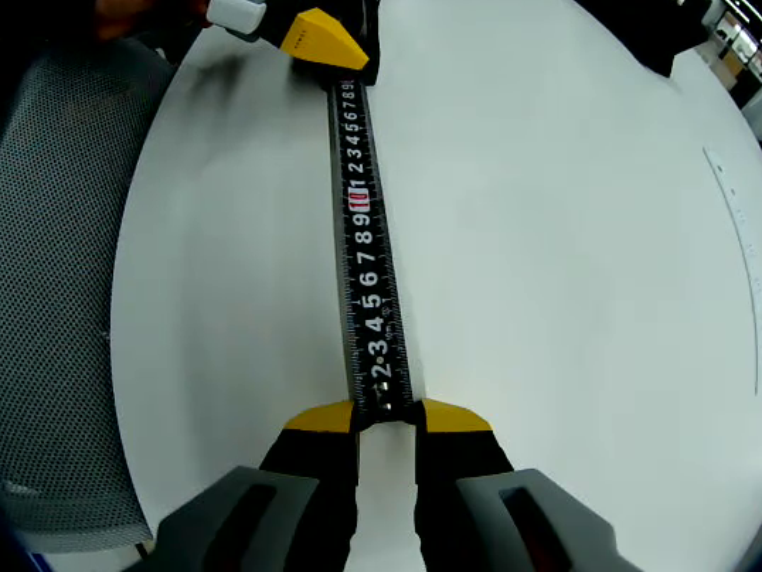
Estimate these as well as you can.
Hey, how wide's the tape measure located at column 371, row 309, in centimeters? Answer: 2.2
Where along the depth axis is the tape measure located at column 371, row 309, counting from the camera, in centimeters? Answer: 11.8
